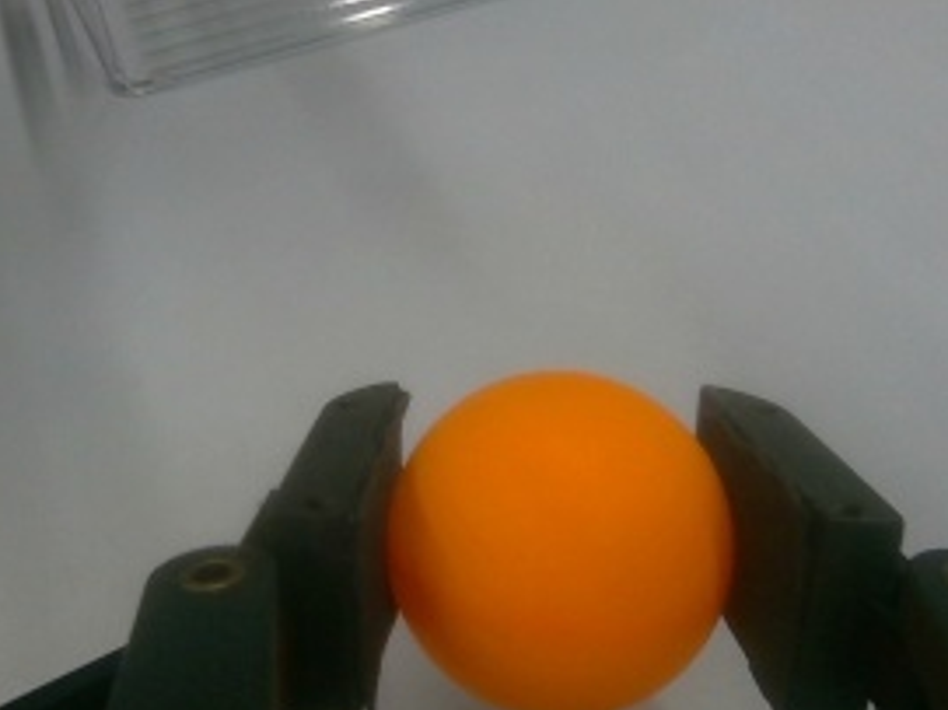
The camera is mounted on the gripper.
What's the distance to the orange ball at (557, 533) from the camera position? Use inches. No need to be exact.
3 in.
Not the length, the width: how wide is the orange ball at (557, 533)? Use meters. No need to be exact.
0.03 m.
